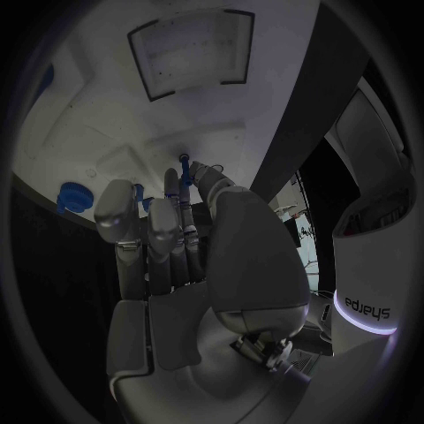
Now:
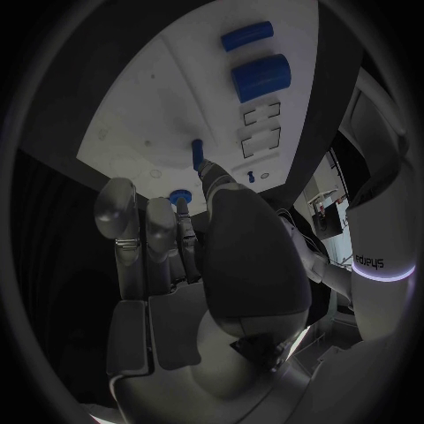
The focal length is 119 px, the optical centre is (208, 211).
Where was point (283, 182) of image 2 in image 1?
[246, 188]
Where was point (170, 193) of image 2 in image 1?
[61, 188]
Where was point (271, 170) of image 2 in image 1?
[227, 162]
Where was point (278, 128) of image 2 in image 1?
[249, 20]
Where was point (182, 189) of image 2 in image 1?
[73, 182]
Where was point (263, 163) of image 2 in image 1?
[211, 140]
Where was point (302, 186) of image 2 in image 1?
[269, 198]
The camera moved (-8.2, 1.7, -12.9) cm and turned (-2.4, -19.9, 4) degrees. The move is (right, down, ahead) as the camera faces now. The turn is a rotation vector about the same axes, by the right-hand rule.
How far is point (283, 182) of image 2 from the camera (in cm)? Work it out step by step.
In image 1: (246, 188)
Lens distortion: too large to triangulate
Depth ≈ 33.7 cm
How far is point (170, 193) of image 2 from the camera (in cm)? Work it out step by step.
In image 1: (61, 188)
Lens distortion: too large to triangulate
Depth ≈ 29.3 cm
